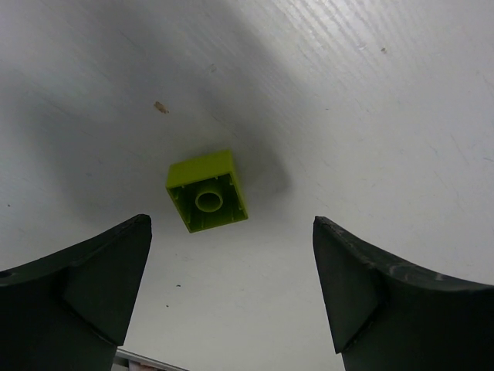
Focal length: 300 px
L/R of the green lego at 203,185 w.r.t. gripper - Left
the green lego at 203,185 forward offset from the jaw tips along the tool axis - 0.011 m
